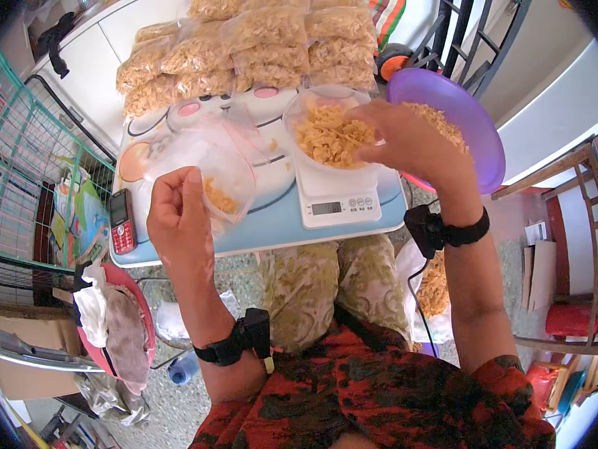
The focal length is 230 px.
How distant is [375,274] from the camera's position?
0.412 m

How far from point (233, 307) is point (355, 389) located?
70.6 cm

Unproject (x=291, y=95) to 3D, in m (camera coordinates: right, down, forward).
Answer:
(-0.017, -0.269, 0.430)

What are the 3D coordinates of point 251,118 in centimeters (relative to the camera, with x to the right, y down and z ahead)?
(-9.3, -20.7, 41.1)

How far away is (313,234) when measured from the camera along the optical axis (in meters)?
0.363

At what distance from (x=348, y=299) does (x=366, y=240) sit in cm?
12.4

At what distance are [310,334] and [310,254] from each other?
137mm

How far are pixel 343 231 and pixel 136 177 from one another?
0.405 meters

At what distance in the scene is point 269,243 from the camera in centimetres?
35.4

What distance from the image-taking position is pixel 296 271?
359 mm

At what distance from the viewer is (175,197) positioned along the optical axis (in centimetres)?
22.0

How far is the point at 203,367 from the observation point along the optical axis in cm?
23.1

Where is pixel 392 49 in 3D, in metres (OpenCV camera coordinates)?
(0.494, -0.921, 0.878)

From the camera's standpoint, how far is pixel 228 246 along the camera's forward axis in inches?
13.69

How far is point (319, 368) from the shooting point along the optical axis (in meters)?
0.255

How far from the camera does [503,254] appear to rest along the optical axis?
92.2cm

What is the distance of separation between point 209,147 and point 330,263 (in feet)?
0.944
